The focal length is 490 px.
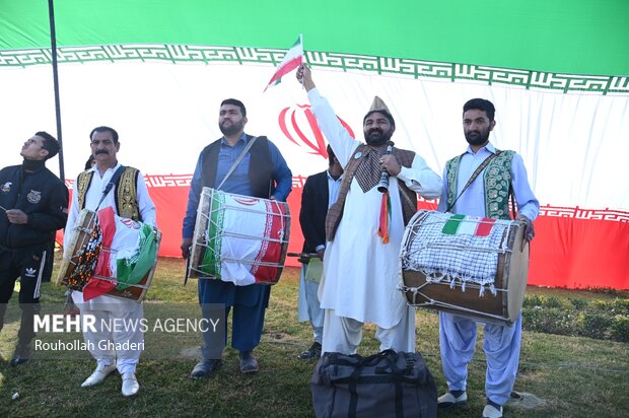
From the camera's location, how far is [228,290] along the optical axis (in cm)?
342

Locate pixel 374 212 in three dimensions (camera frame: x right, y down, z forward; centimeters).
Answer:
(35, 2, 279)

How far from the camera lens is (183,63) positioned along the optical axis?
21.6 ft

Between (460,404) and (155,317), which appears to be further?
(155,317)

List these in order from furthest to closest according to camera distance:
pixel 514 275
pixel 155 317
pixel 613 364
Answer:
pixel 155 317, pixel 613 364, pixel 514 275

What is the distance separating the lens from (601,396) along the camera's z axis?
320 centimetres

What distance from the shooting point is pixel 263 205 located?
312 centimetres

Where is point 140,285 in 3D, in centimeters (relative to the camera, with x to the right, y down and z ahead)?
(-103, 45, 288)

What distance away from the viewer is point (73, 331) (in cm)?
428

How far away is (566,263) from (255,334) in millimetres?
4711

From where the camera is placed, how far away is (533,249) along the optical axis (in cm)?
641

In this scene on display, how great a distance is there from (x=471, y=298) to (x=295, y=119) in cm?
455

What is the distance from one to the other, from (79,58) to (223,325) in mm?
5110

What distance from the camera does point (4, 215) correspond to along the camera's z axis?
354 centimetres

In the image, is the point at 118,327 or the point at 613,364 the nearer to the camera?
the point at 118,327

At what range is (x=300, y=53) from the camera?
310cm

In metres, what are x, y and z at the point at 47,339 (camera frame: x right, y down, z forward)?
(-2.20, 1.07, 4.01)

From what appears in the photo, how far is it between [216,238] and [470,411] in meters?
1.84

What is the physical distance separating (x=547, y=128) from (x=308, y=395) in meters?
4.81

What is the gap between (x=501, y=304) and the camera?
2295mm

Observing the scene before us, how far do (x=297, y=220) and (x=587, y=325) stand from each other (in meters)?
3.59

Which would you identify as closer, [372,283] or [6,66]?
[372,283]

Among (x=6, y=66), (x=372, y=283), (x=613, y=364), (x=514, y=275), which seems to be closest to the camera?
(x=514, y=275)
